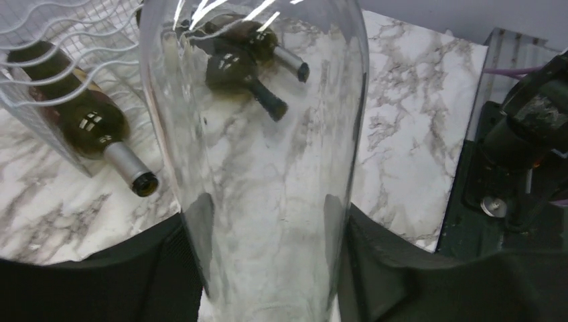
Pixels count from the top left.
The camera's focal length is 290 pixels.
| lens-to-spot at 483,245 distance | 33cm |
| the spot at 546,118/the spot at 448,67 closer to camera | the spot at 546,118 |
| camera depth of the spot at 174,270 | 9cm |
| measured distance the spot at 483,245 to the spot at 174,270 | 37cm |
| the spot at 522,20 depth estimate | 52cm |
